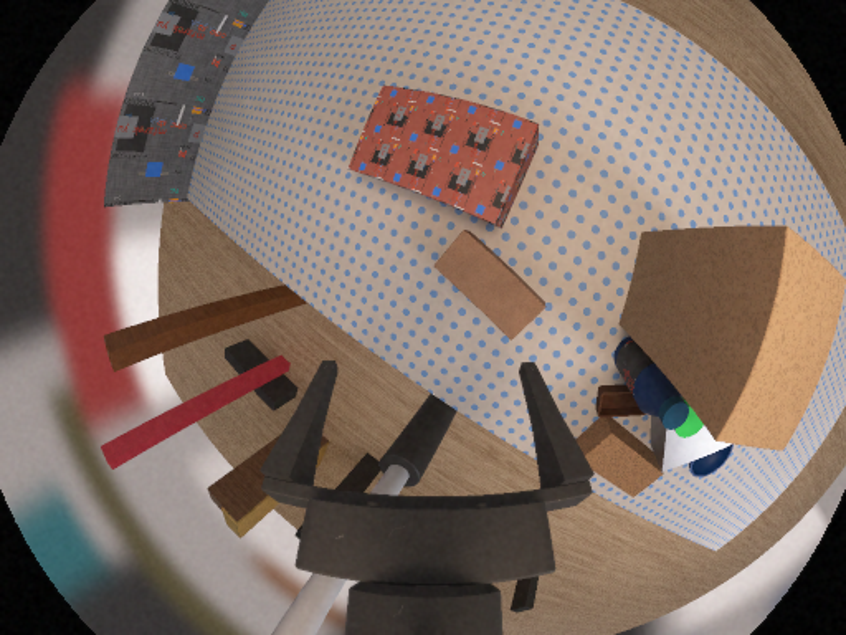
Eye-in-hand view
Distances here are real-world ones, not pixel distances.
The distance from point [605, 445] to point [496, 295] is 26.2 centimeters.
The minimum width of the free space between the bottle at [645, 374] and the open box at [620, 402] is 1.7 centimeters.
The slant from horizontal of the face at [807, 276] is 0°.
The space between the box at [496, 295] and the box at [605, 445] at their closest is 19.3 centimeters.
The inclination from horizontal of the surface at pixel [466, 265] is 0°.
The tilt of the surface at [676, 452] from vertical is 90°.
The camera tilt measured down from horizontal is 64°.
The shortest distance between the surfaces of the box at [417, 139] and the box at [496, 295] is 2.1 centimeters.
